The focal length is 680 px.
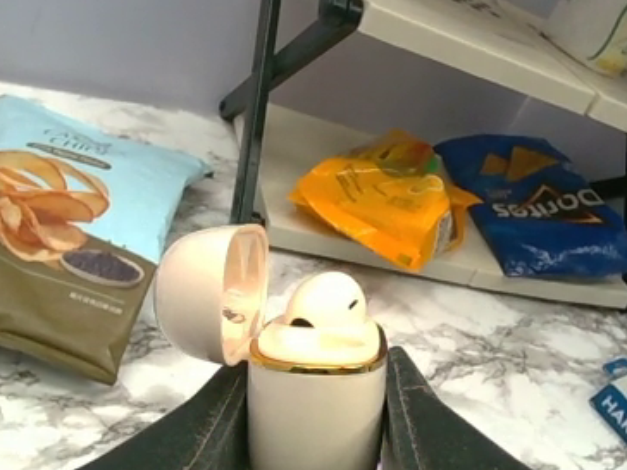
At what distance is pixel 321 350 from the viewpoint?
11.1cm

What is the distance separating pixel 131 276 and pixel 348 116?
1.499 feet

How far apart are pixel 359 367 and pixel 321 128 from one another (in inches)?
27.99

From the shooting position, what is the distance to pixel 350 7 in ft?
1.630

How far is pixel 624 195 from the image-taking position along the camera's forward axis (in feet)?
2.738

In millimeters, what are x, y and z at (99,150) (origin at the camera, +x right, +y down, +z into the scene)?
(-169, -66, 548)

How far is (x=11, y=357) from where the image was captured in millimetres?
421

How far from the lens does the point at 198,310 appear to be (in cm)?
11.4

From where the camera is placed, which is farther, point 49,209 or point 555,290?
point 555,290

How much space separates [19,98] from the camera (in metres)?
0.618

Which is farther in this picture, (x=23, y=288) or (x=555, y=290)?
(x=555, y=290)

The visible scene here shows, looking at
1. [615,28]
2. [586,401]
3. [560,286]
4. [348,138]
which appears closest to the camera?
[586,401]

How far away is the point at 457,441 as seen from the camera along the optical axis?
0.089 m

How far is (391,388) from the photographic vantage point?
11.4 centimetres

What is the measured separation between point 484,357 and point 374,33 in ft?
1.013

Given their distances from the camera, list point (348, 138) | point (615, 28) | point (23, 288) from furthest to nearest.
point (348, 138)
point (615, 28)
point (23, 288)

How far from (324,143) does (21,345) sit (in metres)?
0.447

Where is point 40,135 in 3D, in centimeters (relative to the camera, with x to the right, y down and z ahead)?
(-21.2, -7.7, 54.1)

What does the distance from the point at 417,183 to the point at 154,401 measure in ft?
1.004

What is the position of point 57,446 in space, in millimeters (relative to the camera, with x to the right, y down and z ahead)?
(-146, 121, 386)

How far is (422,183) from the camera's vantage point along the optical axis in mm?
610

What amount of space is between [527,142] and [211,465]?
0.888 m
